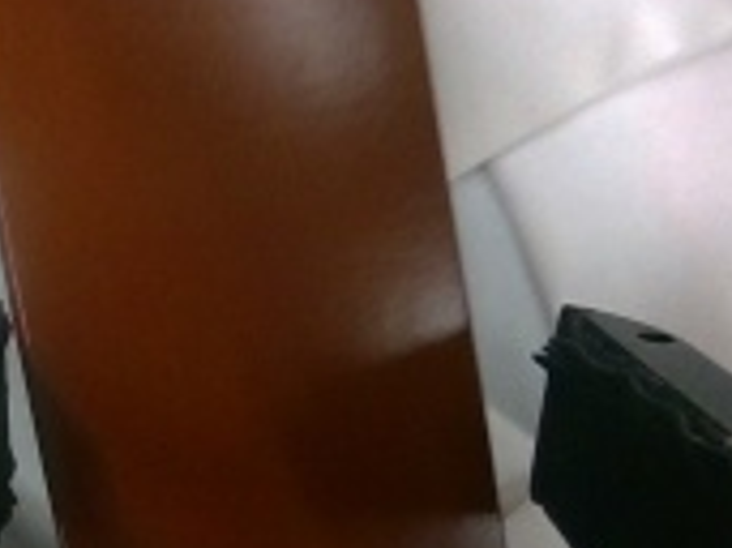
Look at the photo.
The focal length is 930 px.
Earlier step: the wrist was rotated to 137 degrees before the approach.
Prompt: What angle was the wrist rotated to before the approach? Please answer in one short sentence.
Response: The wrist was rotated to 137 degrees.

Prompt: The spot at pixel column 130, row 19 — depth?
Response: Approx. 105 millimetres

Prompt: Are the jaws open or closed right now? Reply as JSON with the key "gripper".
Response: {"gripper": "open"}

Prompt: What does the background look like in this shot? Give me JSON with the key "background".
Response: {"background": "pale, whitish surfaces with overlapping edges"}

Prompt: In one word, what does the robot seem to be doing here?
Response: Grasping

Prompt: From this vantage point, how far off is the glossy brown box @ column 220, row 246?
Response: Approx. 109 millimetres

